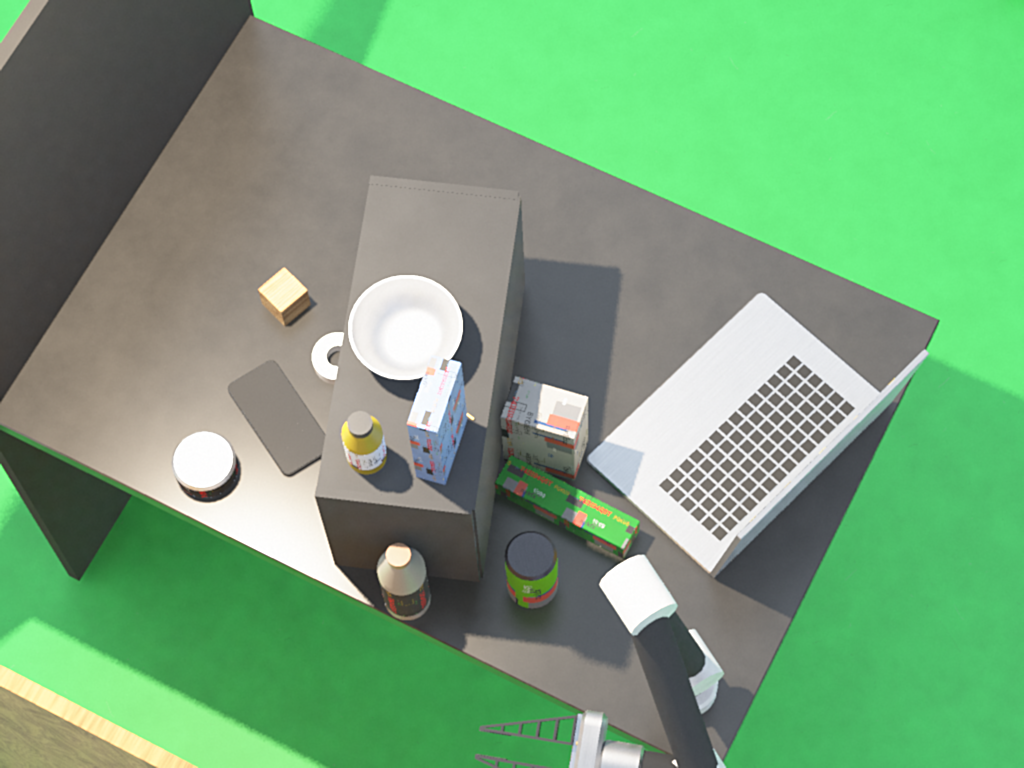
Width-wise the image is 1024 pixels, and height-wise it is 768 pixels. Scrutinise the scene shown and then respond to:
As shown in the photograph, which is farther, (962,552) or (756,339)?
(962,552)

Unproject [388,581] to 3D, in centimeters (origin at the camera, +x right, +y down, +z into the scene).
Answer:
(-15.4, 24.6, 299.6)

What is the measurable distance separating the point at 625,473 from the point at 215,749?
3.109 feet

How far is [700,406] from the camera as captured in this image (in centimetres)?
320.5

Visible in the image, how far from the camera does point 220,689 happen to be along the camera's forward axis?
3775mm

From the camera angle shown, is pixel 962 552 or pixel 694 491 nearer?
pixel 694 491

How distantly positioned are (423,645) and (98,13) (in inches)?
48.62

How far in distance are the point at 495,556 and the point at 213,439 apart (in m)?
0.405

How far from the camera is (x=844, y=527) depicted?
3.854 meters

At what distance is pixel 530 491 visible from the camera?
3135mm

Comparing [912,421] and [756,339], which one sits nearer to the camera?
[756,339]

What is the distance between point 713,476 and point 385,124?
702 mm

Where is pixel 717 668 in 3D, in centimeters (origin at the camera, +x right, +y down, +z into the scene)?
(25.2, 34.9, 294.2)

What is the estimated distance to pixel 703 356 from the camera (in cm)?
323.4

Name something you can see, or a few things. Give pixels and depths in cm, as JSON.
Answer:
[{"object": "bottle", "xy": [364, 443], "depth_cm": 284.0}, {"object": "block", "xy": [284, 296], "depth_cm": 324.6}]

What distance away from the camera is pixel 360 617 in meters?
3.815

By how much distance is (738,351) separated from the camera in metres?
3.235

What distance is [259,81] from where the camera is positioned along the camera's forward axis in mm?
3433
